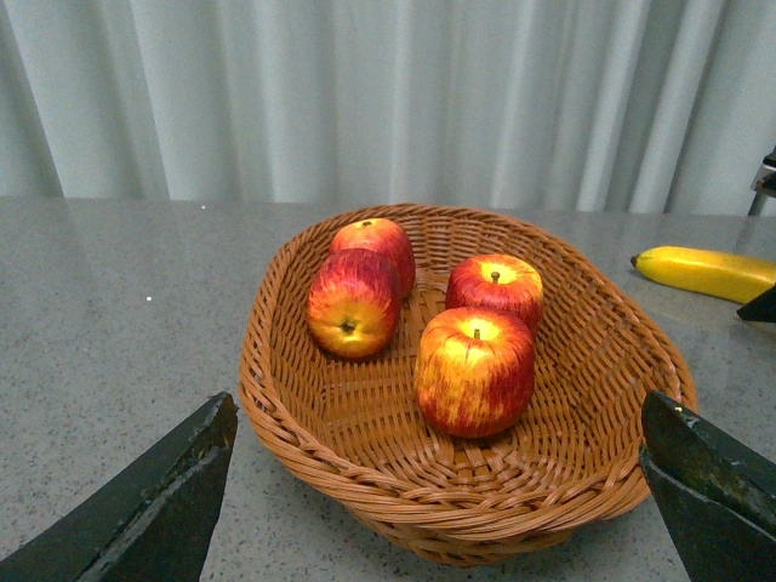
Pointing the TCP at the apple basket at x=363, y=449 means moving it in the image down.
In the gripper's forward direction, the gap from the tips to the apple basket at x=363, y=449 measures 11.2 centimetres.
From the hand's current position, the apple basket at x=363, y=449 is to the left.
